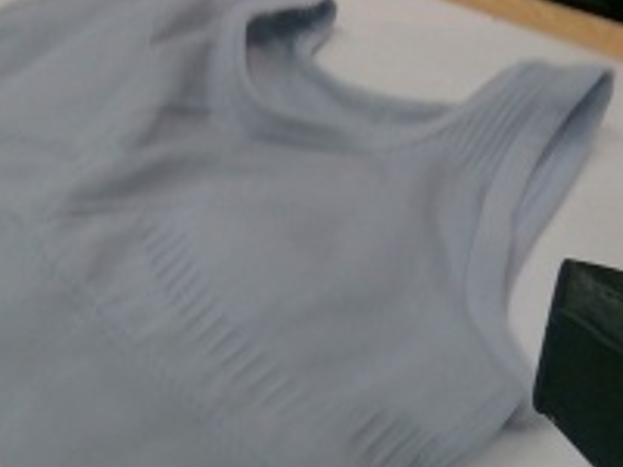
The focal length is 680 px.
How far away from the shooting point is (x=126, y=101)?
29.1 centimetres

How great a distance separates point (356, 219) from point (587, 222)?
0.108 metres

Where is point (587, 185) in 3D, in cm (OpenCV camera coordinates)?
(12.4, -2.2, 34.1)

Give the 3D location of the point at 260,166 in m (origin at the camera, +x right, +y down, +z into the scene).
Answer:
(-0.023, -0.029, 0.292)

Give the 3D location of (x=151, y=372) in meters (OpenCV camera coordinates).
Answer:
(-0.052, 0.046, 0.216)

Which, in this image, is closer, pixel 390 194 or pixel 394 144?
pixel 390 194

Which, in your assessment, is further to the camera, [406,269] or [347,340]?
[406,269]

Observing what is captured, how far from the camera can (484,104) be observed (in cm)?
35.0

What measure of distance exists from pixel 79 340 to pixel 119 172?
0.074 m

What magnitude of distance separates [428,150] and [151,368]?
17.4 centimetres

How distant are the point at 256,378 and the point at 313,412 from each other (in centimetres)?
2.1

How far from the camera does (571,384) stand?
3.62 inches

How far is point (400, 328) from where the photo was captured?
24.1cm

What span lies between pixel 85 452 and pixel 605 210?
0.248 metres

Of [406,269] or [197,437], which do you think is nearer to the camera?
[197,437]

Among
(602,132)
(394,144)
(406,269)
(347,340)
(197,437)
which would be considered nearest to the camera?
(197,437)

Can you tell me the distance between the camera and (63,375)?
0.212 m

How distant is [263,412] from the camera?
212 millimetres

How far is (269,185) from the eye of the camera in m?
0.285

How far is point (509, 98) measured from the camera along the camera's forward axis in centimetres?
35.0

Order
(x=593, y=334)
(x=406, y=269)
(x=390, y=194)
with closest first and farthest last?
(x=593, y=334) → (x=406, y=269) → (x=390, y=194)

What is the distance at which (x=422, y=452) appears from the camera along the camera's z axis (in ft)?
0.682
